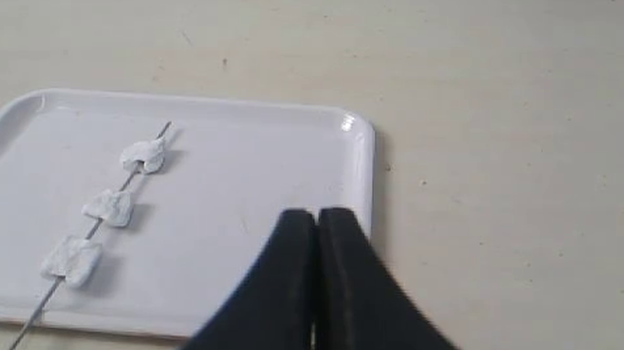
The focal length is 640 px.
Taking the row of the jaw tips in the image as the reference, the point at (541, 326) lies below it.
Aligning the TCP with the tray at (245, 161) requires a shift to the left.
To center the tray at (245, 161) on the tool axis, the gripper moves 4.6 cm to the left and 12.5 cm down.
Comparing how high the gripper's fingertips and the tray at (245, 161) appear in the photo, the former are lower.
